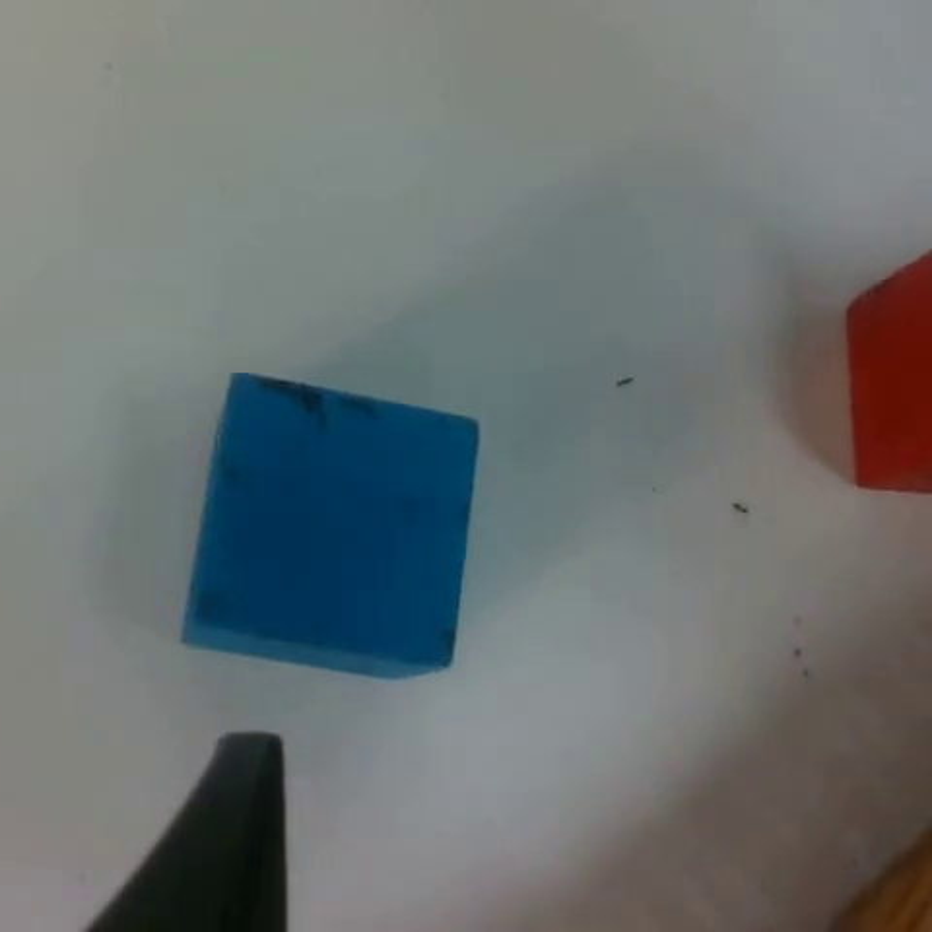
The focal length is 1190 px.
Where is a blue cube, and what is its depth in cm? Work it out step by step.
Position in the image: (329, 527)
Opposite edges: (204, 507), (466, 551)
Size in pixels = √((466 - 204)² + (551 - 507)²) = 266 px
True size ≈ 4.9 cm
Depth = focal length × true size / size in pixels = 1190 × 4.9 / 266 = 21.9 cm
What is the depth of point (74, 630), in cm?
25.5
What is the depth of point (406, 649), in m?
0.215
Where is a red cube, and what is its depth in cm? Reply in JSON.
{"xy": [899, 371], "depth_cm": 27.1}
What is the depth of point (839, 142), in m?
0.311
